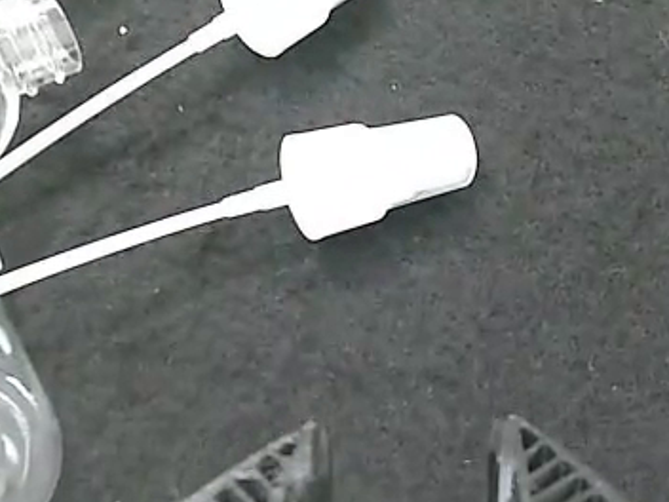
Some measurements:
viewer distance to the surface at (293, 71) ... 215 millimeters
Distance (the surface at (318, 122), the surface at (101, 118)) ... 49 millimeters
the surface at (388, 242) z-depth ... 199 millimeters
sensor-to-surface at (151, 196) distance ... 196 millimeters
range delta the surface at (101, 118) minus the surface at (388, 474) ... 27 millimeters
